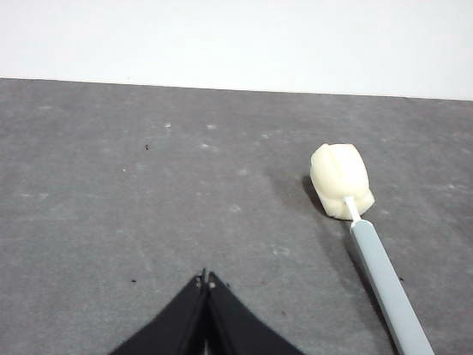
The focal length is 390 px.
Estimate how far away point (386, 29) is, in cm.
70.1
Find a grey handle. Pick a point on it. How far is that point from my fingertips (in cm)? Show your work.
Where the fingertips would meet: at (205, 285), depth ≈ 13.3 cm
Grey handle: at (410, 340), depth ≈ 25.3 cm
Forward = object depth - fingertip depth = 25.3 - 13.3 = 12.0 cm
Right of the fingertips ≈ 13.3 cm
Down from the fingertips ≈ 6.0 cm
Straight-line distance = √(forward² + right² + down²) = √(12.0² + 13.3² + 6.0²) = 18.9 cm
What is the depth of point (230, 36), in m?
0.684
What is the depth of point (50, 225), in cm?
34.2
